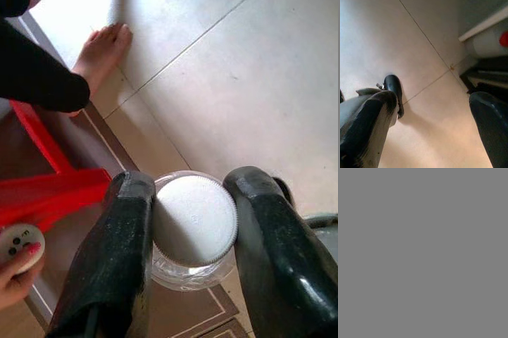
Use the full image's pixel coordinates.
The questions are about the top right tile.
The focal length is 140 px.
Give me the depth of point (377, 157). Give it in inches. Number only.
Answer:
2.8
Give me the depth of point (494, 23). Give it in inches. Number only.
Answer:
15.9
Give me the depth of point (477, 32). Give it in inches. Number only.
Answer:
19.2
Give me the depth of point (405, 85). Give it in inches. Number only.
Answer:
24.8
